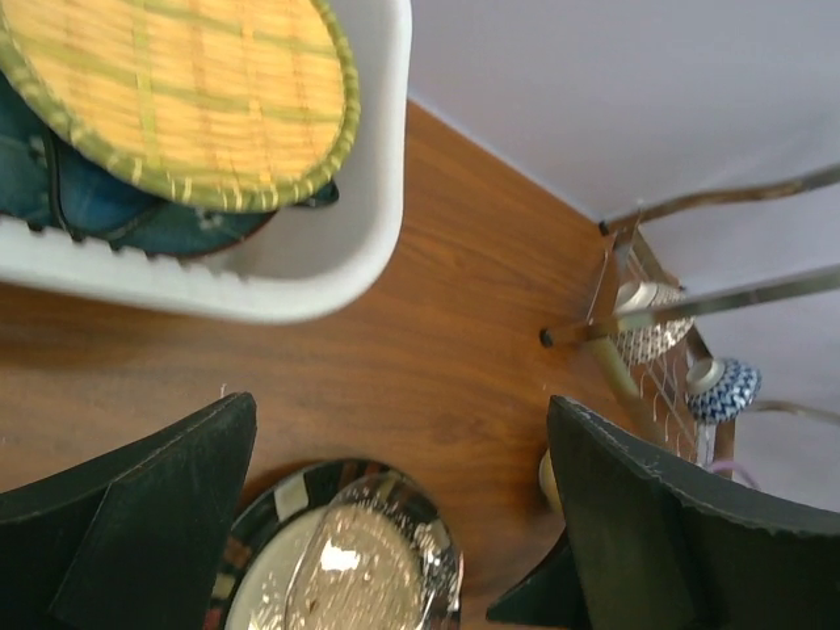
Question: Looking at this photo, what's the depth of the yellow woven plate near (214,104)?
Answer: 26.0 centimetres

Question: What's the horizontal offset of the yellow woven plate from the tool tip in this view?
Answer: left 10.0 centimetres

